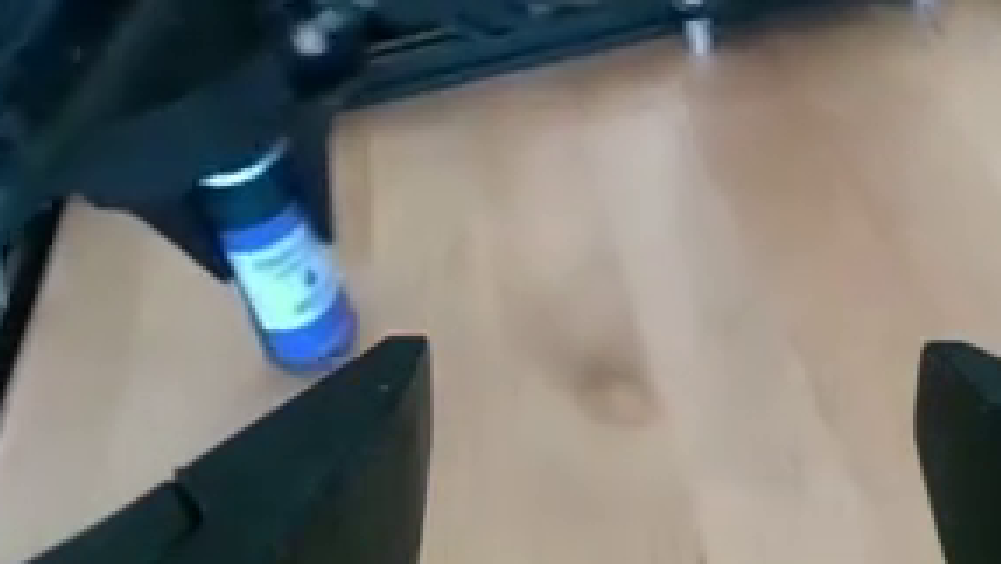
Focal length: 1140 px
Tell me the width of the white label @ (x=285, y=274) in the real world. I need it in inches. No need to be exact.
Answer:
1 inch wide.
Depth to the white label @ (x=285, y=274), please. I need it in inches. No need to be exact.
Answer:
About 15 inches from the camera.
